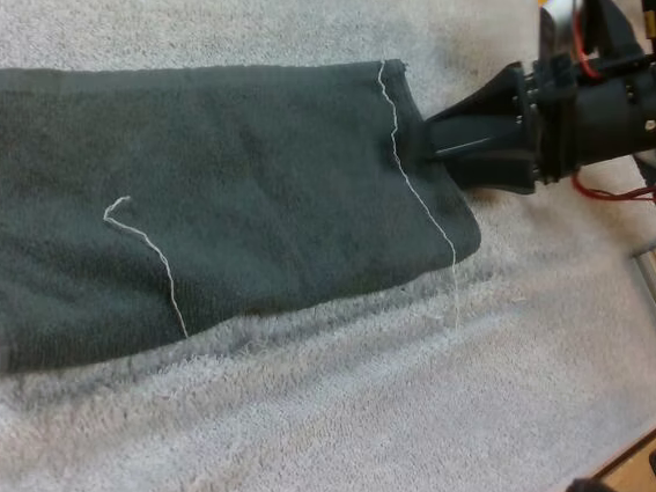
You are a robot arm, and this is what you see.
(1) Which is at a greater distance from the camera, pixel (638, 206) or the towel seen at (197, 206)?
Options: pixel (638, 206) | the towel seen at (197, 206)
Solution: pixel (638, 206)
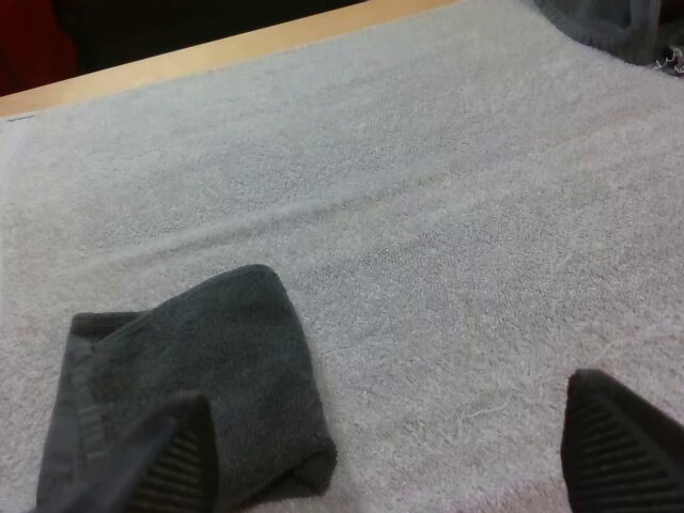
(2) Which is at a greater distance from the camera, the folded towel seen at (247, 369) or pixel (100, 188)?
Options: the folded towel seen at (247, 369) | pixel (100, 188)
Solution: pixel (100, 188)
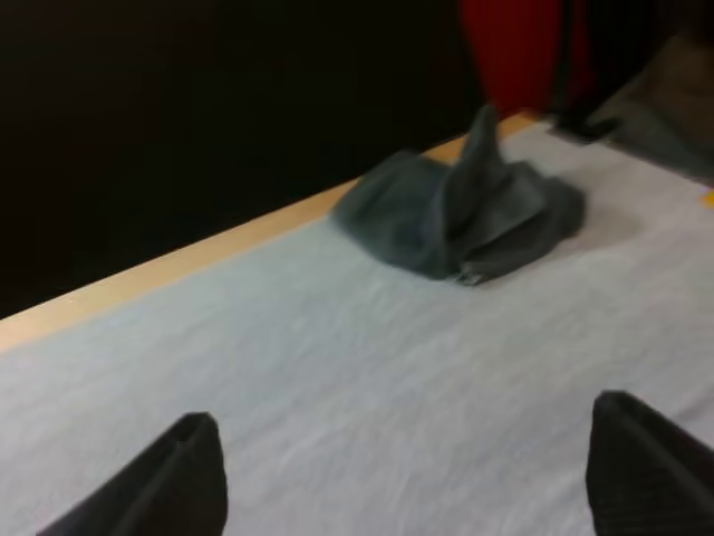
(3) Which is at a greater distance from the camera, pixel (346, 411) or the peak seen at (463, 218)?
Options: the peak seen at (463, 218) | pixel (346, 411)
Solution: the peak seen at (463, 218)
